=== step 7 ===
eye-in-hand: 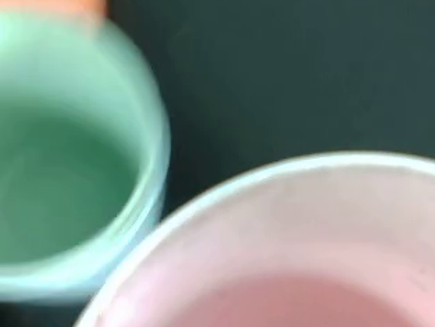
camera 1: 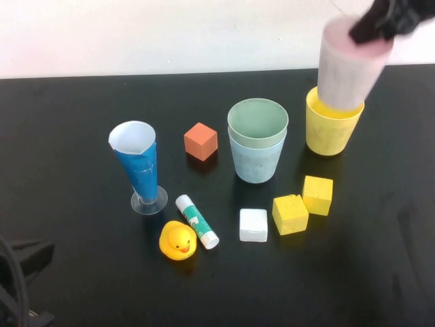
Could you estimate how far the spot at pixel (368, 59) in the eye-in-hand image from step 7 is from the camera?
331 millimetres.
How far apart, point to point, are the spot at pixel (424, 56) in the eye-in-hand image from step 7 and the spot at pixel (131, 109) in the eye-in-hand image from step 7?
131 millimetres.
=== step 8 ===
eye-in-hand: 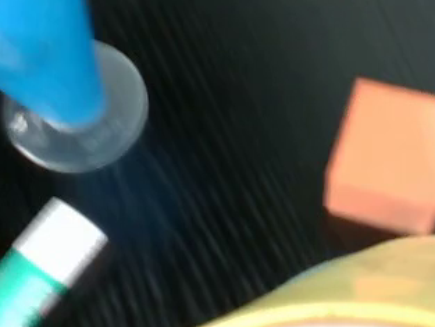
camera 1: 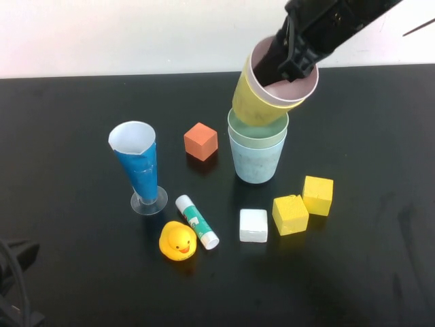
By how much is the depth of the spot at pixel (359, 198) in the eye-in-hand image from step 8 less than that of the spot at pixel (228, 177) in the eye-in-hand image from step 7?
53 millimetres.
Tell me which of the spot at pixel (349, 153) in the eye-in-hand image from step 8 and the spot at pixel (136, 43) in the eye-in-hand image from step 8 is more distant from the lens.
The spot at pixel (136, 43) in the eye-in-hand image from step 8.
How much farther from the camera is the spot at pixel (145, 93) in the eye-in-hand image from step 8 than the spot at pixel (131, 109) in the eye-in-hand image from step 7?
42 millimetres.
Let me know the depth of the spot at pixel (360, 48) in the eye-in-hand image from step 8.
308 millimetres.
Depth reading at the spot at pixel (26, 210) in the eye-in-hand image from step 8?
298 millimetres.
